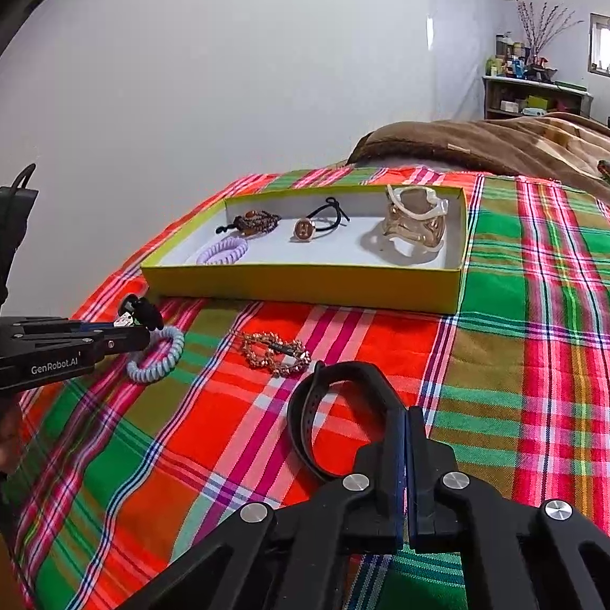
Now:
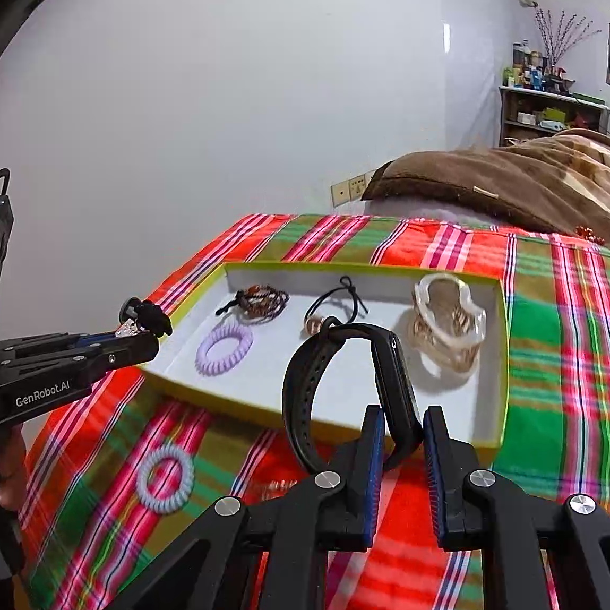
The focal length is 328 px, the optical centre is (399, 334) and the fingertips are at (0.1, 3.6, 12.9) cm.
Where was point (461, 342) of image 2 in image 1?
[425, 215]
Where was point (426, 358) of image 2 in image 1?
[398, 241]
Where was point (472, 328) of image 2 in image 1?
[436, 207]
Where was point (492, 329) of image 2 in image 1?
[457, 228]
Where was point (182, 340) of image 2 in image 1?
[183, 255]
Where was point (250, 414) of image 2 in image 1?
[242, 294]
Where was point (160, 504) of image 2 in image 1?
[147, 372]
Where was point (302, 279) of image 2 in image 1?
[293, 203]
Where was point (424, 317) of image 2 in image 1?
[396, 205]
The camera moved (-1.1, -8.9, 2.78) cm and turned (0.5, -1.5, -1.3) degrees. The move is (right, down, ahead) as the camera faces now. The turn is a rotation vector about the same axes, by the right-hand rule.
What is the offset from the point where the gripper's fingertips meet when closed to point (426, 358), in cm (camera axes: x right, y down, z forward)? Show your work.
Match in image 1: (398, 241)
Lens distortion: small
Without the rotation = (398, 241) rotated by (-0.5, 1.5, 1.3) degrees = (409, 244)
Shift in y = 244 - 358 = -114 px
Pixels from centre = 244 - 334 = -90 px
Depth = (focal length · move down - pixels from centre · move ahead) / shift = (328 · (-8.9) - (-90) · 2.78) / (-114) = (-2919.2 - (-250.2)) / (-114) = -2669 / (-114) = 23.4 cm
Right of the camera = (x - centre x) · depth / focal length = (426 - 399) · 23.4 / 328 = 1.9 cm
Down from the camera = (y - centre y) · depth / focal length = (358 - 334) · 23.4 / 328 = 1.7 cm
From the fingertips = (right, down, depth) - fingertips = (1.9, 1.7, 23.4) - (0.1, 3.6, 12.9) = (1.8, -1.9, 10.5) cm
Between the fingers? no
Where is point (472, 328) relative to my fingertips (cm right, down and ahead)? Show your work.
Match in image 1: (436, 207)
Lens distortion: too large to triangulate
Depth ≈ 20.4 cm
Right of the camera = (x - centre x) · depth / focal length = (472 - 399) · 20.4 / 328 = 4.5 cm
Down from the camera = (y - centre y) · depth / focal length = (328 - 334) · 20.4 / 328 = -0.4 cm
From the fingertips = (right, down, depth) - fingertips = (4.5, -0.4, 20.4) - (0.1, 3.6, 12.9) = (4.4, -4.0, 7.5) cm
Between the fingers? no
